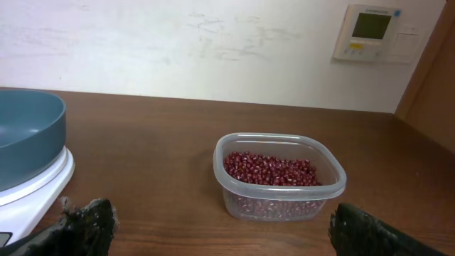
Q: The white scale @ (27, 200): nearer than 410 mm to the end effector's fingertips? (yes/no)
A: yes
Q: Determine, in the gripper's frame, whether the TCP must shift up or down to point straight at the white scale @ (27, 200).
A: down
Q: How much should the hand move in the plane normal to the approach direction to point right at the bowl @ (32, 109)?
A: left 284 mm, down 43 mm
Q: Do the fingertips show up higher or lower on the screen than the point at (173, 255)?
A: higher
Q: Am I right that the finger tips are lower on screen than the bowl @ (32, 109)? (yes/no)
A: yes
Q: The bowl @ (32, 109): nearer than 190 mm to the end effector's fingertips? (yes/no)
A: no
